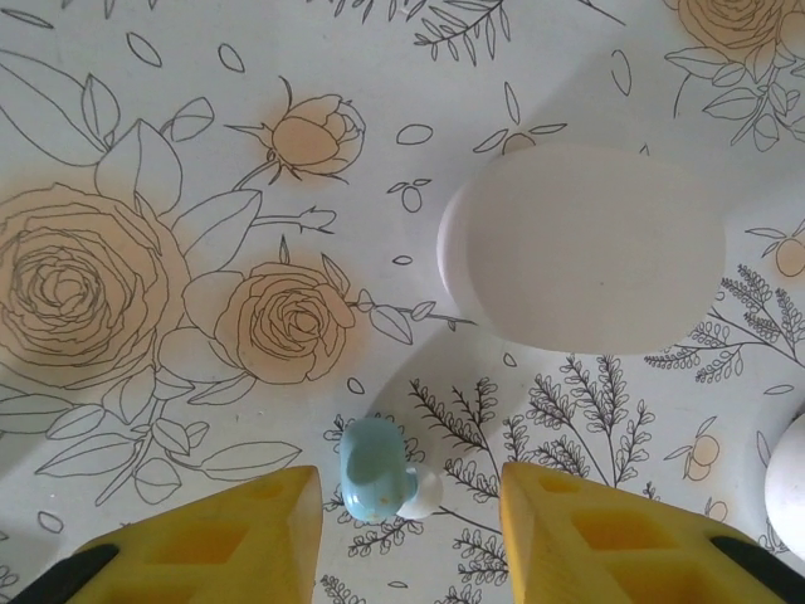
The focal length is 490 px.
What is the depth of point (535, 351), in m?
0.12
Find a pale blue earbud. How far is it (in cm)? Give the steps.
Location: (384, 487)
Endpoints: (386, 420), (393, 514)
Size in the image = √((393 - 386)² + (514 - 420)²) = 94 px
True size ≈ 1.9 cm
Distance from the camera = focal length × true size / size in the image = 490 × 1.9 / 94 = 9.9 cm
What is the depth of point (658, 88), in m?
0.12
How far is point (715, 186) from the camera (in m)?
0.13
